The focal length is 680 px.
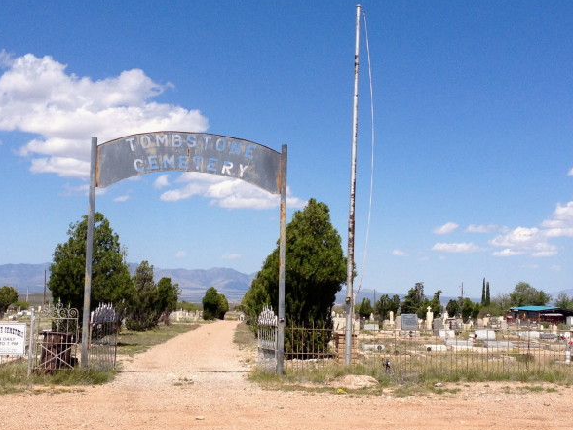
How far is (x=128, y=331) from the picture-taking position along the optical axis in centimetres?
4037

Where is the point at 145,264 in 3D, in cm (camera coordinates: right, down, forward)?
(-871, 308, 4196)

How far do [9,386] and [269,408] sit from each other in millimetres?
5468

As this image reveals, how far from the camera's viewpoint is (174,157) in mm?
15933

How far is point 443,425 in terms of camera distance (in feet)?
34.1

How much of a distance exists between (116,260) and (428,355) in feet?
40.5

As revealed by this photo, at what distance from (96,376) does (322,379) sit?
486 cm

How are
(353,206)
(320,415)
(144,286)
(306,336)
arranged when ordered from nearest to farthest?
(320,415) → (353,206) → (306,336) → (144,286)

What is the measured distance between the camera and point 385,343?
32.4m

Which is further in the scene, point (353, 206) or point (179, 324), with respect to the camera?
point (179, 324)

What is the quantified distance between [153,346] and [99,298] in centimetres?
352

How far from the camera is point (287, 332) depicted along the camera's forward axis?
20.3 m

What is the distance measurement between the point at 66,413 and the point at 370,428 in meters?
4.83

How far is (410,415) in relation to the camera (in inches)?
441

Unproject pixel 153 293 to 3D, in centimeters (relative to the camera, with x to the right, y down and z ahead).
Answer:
(-816, 485, 4157)

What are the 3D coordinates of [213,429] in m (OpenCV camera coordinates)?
(-1.05, 3.11, 9.81)

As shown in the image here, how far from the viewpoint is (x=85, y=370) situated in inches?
577

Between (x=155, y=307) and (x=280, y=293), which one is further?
(x=155, y=307)

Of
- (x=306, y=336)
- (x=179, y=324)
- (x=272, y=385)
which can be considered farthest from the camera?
(x=179, y=324)

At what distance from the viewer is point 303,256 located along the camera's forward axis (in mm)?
20737

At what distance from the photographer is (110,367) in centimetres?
1621

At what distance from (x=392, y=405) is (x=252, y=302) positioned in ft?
75.0

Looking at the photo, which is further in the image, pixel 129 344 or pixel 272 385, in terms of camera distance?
pixel 129 344
